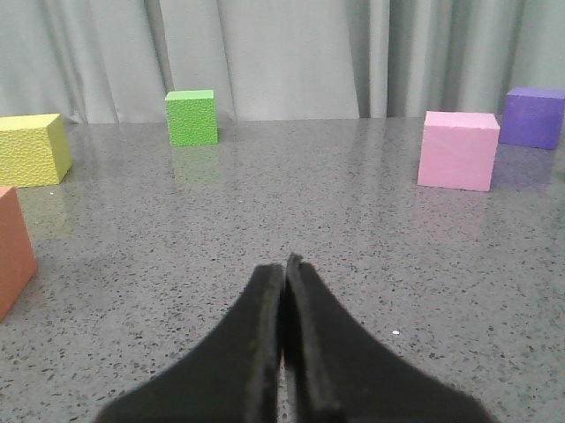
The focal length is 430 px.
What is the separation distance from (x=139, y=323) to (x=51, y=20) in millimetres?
589

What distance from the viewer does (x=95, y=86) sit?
67.7cm

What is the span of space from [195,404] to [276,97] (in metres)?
0.645

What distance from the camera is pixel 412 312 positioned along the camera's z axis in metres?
0.245

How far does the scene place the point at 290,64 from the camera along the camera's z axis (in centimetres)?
65.9

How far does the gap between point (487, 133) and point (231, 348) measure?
365mm

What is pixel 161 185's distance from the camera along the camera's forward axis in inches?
17.19

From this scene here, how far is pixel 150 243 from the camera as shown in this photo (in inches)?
12.84

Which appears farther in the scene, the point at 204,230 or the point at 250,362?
the point at 204,230

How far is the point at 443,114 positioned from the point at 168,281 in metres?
0.309

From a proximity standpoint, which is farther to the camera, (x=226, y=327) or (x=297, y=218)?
(x=297, y=218)

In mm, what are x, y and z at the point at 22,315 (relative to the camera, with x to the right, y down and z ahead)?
(-151, 72, 252)

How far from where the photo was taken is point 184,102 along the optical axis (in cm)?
54.0

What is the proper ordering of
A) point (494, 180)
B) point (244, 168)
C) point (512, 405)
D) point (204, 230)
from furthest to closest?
1. point (244, 168)
2. point (494, 180)
3. point (204, 230)
4. point (512, 405)

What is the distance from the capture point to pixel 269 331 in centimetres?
8.5

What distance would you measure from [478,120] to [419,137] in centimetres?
17.0

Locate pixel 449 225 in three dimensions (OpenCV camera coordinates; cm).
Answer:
(13.0, 2.6, 34.0)

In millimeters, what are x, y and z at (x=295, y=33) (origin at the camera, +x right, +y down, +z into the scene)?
(18, -234, 641)

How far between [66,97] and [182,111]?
0.258 meters

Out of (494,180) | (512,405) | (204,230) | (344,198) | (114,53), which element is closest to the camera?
(512,405)

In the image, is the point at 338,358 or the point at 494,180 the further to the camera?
the point at 494,180

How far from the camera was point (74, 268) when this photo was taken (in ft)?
0.977

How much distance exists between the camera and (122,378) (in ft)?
0.677
